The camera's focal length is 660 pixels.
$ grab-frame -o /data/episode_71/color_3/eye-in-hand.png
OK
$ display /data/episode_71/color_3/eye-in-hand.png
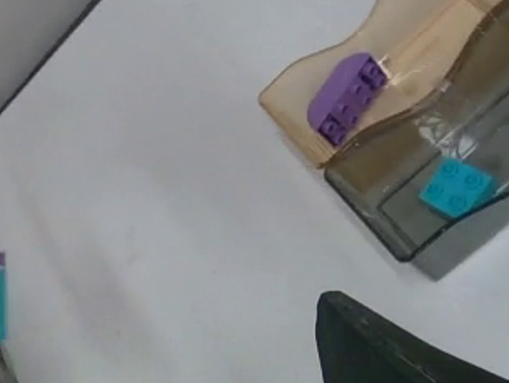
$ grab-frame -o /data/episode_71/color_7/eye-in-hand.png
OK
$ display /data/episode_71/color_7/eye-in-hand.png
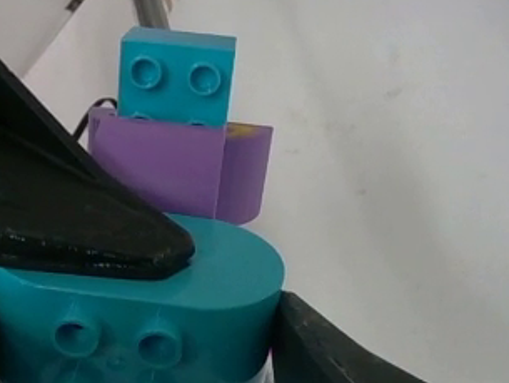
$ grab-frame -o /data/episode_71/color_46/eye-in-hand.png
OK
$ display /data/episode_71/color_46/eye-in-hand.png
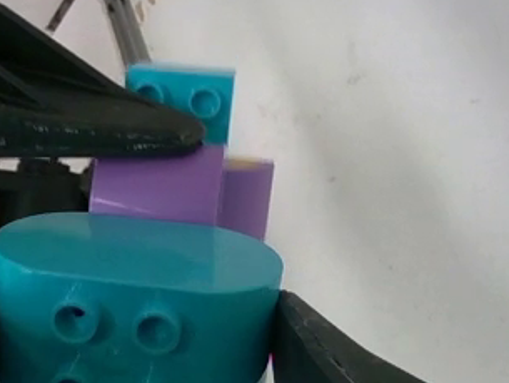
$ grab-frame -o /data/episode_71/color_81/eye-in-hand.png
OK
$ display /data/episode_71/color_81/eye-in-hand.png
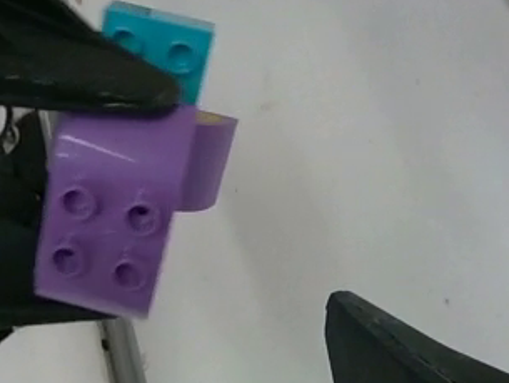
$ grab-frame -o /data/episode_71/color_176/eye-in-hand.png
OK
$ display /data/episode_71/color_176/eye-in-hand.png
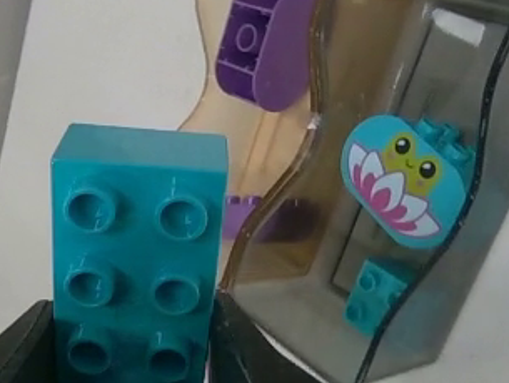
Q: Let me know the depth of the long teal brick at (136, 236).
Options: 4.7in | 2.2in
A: 4.7in
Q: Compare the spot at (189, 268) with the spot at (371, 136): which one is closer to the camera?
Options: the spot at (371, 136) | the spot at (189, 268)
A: the spot at (189, 268)
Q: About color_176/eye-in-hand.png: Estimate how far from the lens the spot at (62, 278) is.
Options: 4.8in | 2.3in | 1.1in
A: 4.8in
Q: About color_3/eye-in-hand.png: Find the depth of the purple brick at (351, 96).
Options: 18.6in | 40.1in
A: 18.6in
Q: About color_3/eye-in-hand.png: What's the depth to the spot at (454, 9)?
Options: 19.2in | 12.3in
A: 19.2in
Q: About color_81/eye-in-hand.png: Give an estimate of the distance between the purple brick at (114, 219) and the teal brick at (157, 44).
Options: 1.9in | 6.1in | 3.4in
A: 1.9in
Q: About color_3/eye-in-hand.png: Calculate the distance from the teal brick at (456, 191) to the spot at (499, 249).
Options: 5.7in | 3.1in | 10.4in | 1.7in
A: 1.7in
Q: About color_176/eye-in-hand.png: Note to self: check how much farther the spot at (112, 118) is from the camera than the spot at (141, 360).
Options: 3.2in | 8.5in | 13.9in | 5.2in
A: 13.9in
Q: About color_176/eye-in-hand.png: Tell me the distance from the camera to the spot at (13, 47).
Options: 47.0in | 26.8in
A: 26.8in
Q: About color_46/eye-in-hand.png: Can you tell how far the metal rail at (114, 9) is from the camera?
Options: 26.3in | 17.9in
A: 26.3in
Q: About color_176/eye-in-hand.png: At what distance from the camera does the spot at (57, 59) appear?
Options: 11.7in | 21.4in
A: 21.4in
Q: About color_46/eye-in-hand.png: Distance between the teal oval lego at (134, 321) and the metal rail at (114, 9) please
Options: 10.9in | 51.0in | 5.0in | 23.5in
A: 23.5in
